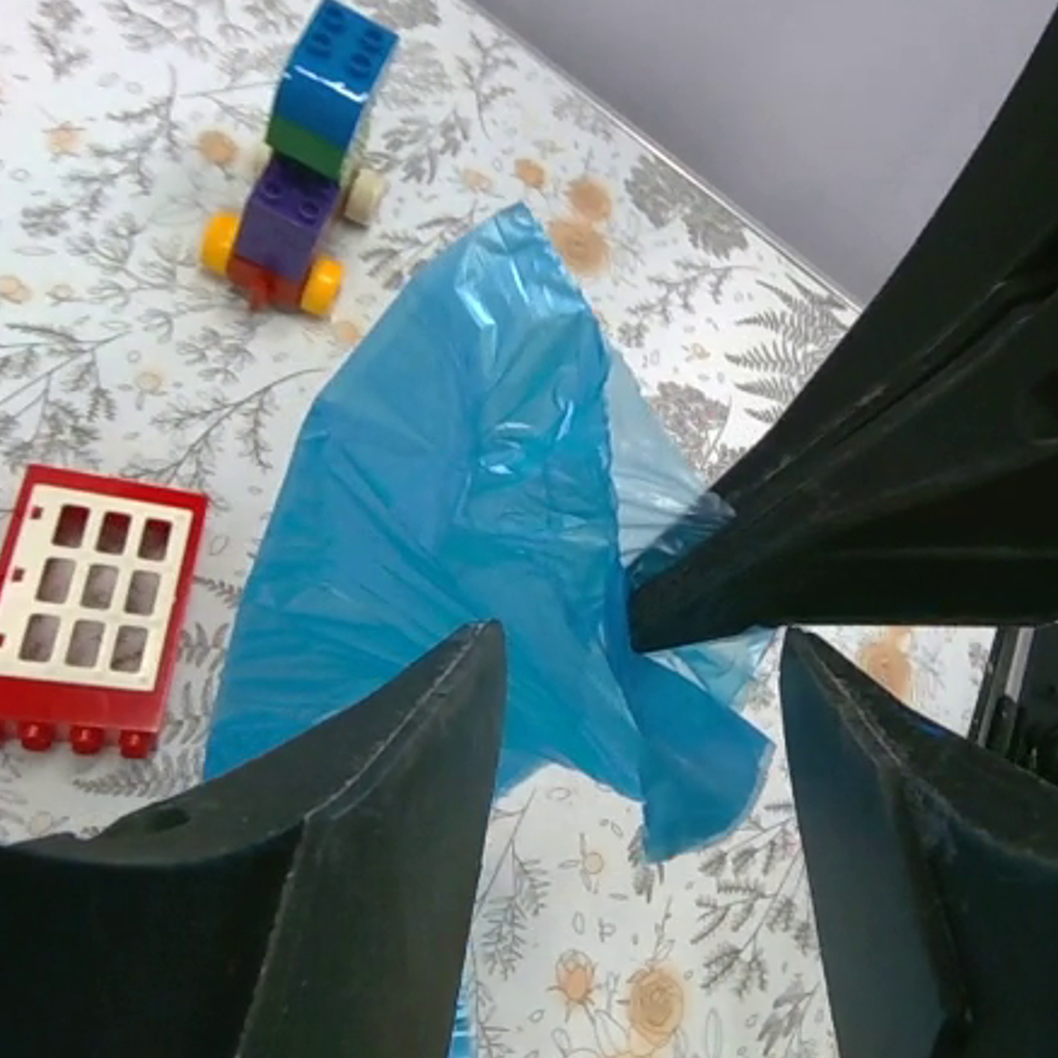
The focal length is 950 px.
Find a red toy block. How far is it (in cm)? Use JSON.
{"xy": [71, 660], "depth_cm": 33.3}
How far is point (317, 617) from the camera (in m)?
0.163
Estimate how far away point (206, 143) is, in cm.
47.6
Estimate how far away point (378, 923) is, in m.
0.081
